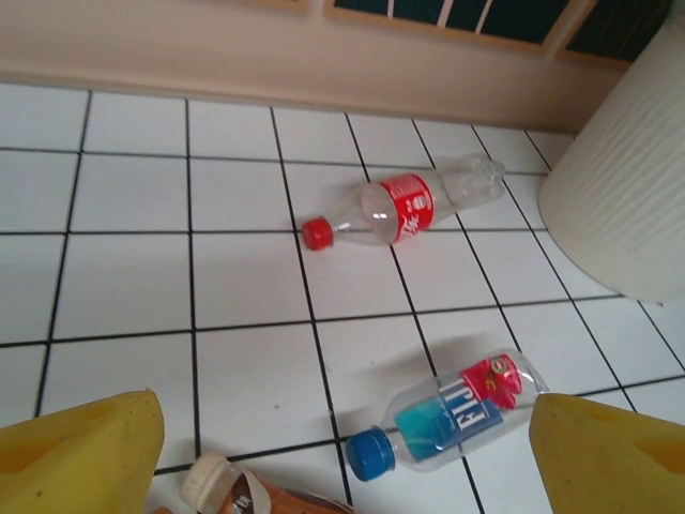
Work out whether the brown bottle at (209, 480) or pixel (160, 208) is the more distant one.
pixel (160, 208)
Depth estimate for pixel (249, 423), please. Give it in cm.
about 30.9 centimetres
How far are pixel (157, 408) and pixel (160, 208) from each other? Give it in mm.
about 341 millimetres
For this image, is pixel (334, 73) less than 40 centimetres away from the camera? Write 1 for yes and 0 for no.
0
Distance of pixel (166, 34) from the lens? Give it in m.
about 0.470 metres
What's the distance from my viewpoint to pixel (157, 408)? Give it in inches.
about 3.7 inches
